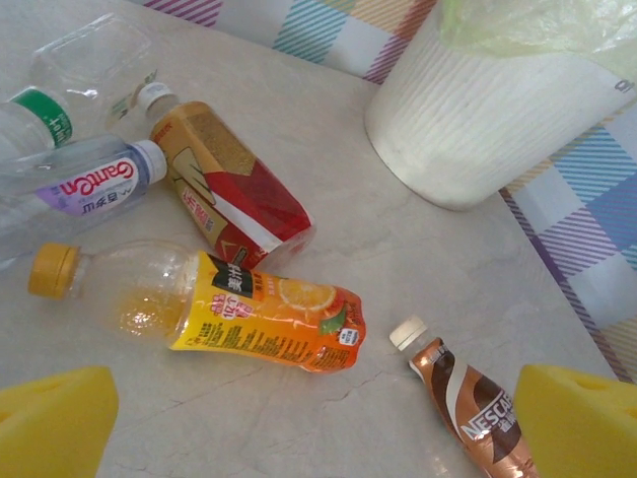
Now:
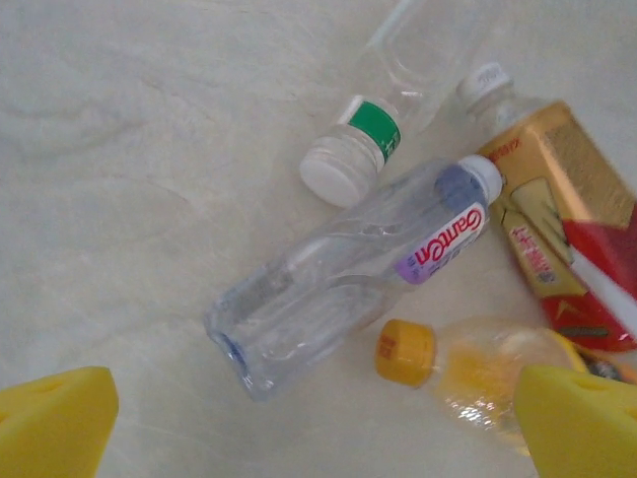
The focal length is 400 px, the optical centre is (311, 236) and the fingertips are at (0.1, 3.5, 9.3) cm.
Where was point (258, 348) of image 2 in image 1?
out of view
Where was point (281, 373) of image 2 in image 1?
out of view
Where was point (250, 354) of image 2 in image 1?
out of view
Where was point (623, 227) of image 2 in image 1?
[246, 175]
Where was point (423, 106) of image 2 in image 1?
[90, 101]
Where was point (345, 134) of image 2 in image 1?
[11, 109]
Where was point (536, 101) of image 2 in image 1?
[185, 102]
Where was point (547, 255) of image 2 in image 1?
[202, 205]
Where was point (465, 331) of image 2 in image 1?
[113, 250]
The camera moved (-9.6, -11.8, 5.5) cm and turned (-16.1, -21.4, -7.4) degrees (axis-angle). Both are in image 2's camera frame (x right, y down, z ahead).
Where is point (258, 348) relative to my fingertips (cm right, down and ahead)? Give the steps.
In image 1: out of view, so can't triangulate
Estimated depth ≈ 16.9 cm
Right of the camera = (x − centre x) × depth ÷ focal length = (258 − 311) × 16.9 ÷ 400 = -2.2 cm
Down from the camera = (y − centre y) × depth ÷ focal length = (348 − 236) × 16.9 ÷ 400 = 4.7 cm
Offset = (right, down, depth) − fingertips = (-2.2, 4.7, 16.9) − (0.1, 3.5, 9.3) = (-2.3, 1.2, 7.6) cm
Between the fingers? no
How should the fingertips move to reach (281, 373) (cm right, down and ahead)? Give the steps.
In image 1: out of view, so can't triangulate
Estimated depth ≈ 17.4 cm
Right of the camera = (x − centre x) × depth ÷ focal length = (281 − 311) × 17.4 ÷ 400 = -1.3 cm
Down from the camera = (y − centre y) × depth ÷ focal length = (373 − 236) × 17.4 ÷ 400 = 6.0 cm
Offset = (right, down, depth) − fingertips = (-1.3, 6.0, 17.4) − (0.1, 3.5, 9.3) = (-1.4, 2.5, 8.1) cm
Between the fingers? no
